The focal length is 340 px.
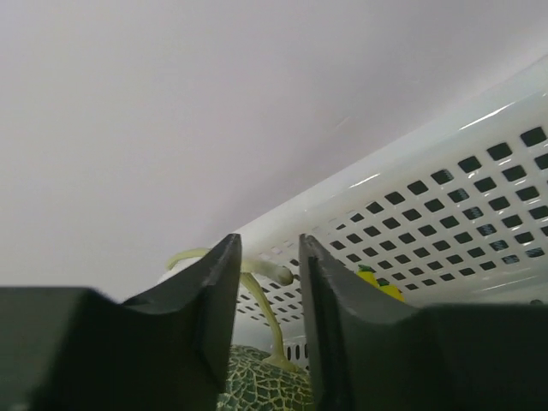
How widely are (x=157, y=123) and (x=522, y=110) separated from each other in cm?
17.8

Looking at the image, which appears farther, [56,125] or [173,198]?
[173,198]

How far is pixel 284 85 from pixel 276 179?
7.6 centimetres

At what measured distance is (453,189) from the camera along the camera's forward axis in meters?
0.134

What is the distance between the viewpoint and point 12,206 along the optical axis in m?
0.231

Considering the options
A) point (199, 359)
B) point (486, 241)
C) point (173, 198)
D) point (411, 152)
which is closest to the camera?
point (199, 359)

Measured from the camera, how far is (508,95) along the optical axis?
0.106 meters

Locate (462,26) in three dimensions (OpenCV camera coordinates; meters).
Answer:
(0.105, -0.100, 0.185)

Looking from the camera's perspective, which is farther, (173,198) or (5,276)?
(5,276)

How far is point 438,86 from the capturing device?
0.212 metres

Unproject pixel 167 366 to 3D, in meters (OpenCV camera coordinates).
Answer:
(-0.020, 0.030, 0.062)

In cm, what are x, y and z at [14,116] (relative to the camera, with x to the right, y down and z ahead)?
(-14.4, -4.9, 18.3)

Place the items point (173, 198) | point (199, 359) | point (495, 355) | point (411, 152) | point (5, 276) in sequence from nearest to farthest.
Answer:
point (495, 355)
point (199, 359)
point (411, 152)
point (173, 198)
point (5, 276)

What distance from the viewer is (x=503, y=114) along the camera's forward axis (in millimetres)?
106

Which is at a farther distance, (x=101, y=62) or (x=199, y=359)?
(x=101, y=62)

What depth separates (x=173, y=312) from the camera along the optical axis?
2.55 inches

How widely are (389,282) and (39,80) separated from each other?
0.217 m

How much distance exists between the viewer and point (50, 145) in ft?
0.656

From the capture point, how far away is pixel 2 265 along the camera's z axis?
276 millimetres

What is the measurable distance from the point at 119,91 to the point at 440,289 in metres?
0.210

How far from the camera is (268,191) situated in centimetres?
26.0

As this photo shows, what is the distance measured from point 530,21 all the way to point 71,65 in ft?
0.819

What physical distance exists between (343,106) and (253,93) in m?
0.059
